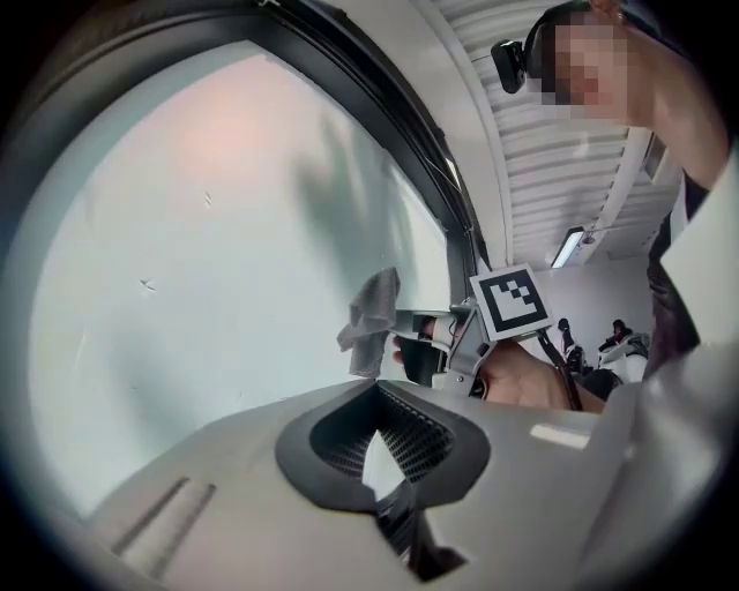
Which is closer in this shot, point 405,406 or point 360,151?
point 405,406

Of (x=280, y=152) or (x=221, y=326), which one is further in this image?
(x=280, y=152)

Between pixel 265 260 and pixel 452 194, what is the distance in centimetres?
54.1

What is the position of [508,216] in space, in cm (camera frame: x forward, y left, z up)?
(164.5, -162.3, 92.9)

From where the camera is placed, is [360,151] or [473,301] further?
[360,151]

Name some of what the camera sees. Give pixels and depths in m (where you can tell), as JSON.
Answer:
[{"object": "cloth", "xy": [372, 319], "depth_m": 0.175}, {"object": "glass", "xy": [198, 254]}]

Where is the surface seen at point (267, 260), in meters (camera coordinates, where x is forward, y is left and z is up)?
(0.145, 0.095, 0.032)

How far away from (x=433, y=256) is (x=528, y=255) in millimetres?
3407

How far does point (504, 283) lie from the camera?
5.64 inches

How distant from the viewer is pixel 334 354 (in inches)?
7.46

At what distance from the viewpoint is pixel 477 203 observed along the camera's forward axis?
1515 millimetres

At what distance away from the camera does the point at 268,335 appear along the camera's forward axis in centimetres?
13.8

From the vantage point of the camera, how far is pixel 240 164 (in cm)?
12.4

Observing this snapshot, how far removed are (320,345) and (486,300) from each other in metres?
0.171

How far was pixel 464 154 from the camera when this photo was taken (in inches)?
40.74

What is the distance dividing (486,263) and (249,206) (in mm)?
2857

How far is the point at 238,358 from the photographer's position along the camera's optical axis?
115 mm

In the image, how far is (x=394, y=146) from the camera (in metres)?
0.344
